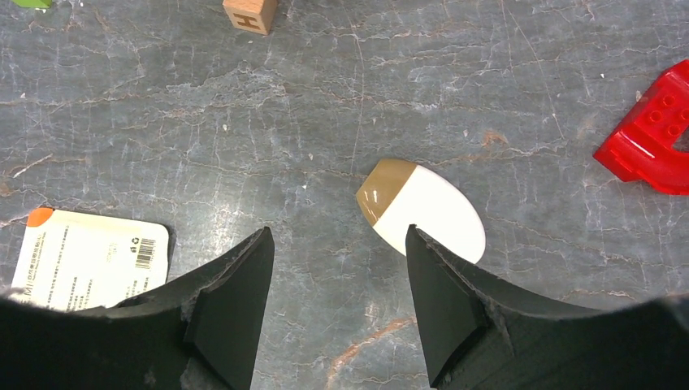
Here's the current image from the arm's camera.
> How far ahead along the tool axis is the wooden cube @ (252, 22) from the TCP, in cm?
~19.7 cm
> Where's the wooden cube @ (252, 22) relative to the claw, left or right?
left
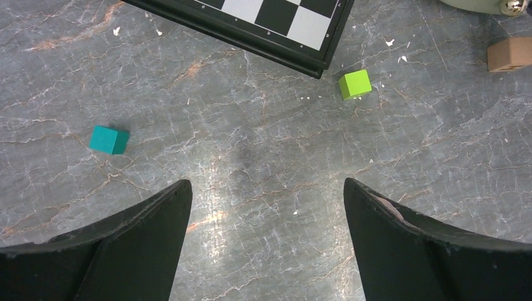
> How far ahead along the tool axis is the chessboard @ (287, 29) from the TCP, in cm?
~18.9 cm
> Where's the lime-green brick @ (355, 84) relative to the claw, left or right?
right
